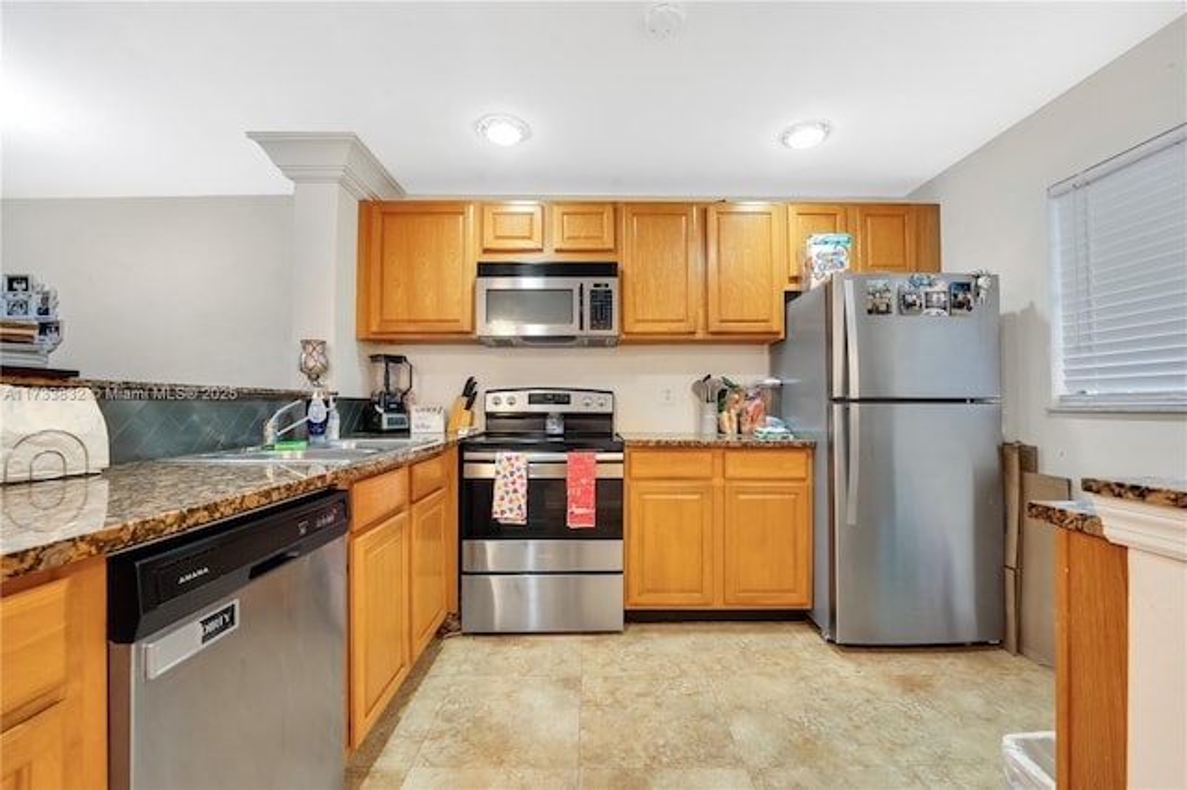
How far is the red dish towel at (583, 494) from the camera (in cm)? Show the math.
Edge pixels: (581, 451), (581, 528)
True size: about 36.2 cm
Apparent size = 528 - 451 = 77 px
Focal length: about 480 px
Depth = focal length * true size / apparent size = 480 * 36.2 / 77 = 225.7 cm
